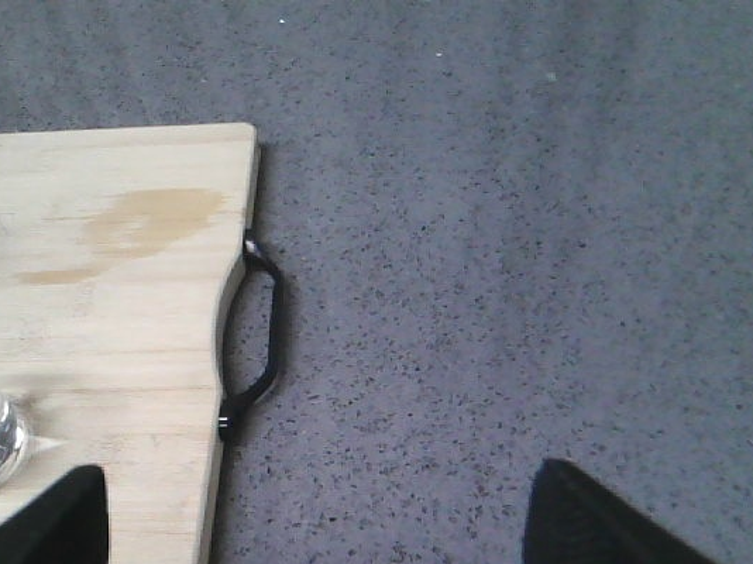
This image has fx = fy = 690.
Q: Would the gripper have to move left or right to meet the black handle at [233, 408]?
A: left
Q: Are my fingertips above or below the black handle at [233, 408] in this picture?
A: below
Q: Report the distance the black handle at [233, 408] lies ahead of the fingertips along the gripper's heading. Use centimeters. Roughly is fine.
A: about 15 centimeters
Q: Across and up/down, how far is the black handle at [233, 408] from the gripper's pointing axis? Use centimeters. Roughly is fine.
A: 4 centimeters to the left, 6 centimeters down
